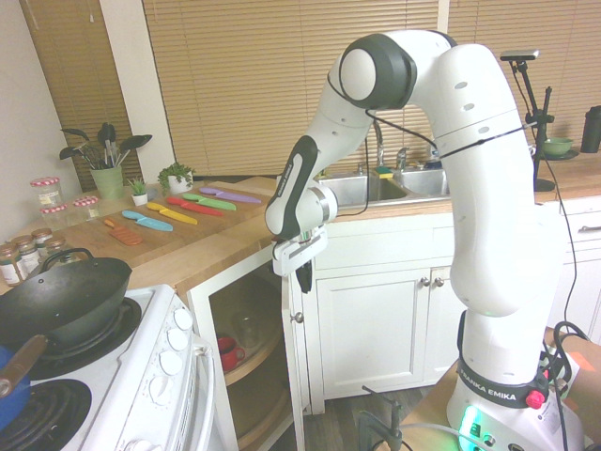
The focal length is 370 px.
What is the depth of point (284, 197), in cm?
79.2
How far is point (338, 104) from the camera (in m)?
0.662
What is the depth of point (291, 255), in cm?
97.2
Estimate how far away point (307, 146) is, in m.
0.714
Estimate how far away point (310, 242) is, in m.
1.025
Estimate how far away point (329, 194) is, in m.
0.875
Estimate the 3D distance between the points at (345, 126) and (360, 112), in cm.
3.8
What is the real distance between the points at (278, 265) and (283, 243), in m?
0.057
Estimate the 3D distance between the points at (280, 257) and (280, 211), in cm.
17.2
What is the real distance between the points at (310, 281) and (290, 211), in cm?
32.7
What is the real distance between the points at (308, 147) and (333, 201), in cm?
19.9
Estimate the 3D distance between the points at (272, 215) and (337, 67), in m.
0.334
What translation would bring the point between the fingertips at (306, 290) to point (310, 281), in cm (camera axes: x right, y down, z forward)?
1.0, -2.9, -1.1
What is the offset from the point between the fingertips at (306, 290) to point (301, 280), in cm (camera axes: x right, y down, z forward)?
-1.4, -3.4, -2.7
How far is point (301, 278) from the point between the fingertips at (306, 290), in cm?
5.3
